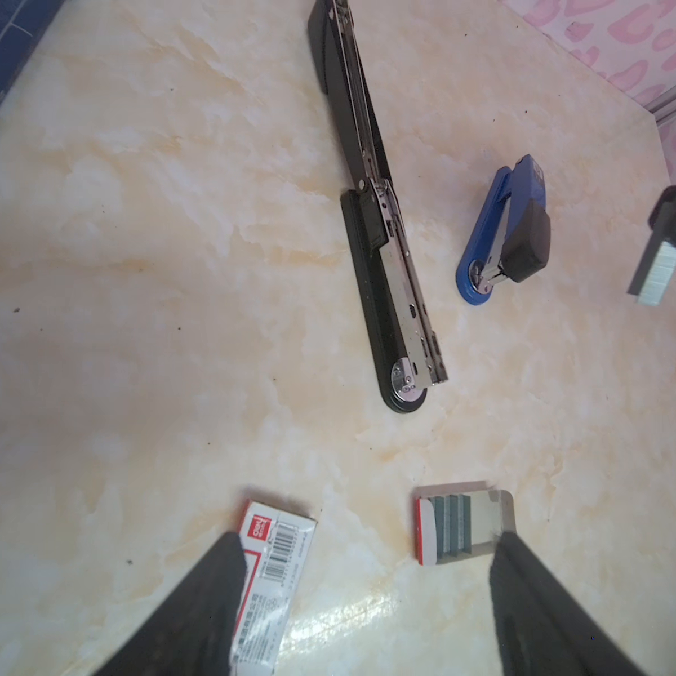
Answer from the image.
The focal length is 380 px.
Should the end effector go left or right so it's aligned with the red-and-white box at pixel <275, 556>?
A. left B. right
A
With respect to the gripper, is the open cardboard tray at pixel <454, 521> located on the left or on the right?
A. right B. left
A
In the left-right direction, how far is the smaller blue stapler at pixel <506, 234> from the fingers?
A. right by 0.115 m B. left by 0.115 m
A
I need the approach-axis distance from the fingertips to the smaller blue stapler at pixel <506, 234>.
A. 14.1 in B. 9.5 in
B
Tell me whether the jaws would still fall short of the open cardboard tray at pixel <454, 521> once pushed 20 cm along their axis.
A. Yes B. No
B
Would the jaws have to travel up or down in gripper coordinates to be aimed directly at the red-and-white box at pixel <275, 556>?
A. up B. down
B
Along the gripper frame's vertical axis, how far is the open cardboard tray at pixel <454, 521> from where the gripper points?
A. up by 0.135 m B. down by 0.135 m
B
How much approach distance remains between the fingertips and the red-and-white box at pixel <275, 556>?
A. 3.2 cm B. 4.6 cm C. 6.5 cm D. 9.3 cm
C
